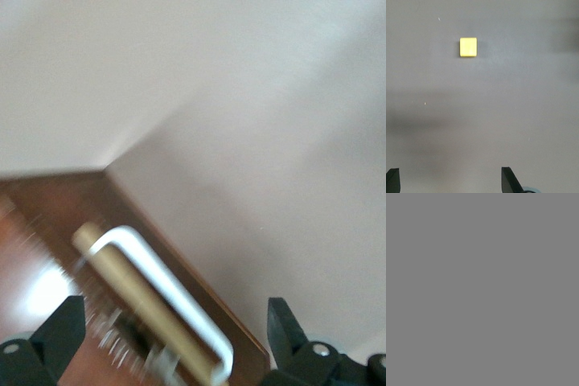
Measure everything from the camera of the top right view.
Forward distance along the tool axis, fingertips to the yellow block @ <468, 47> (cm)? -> 37.4 centimetres
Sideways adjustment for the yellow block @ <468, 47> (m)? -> 0.033 metres right
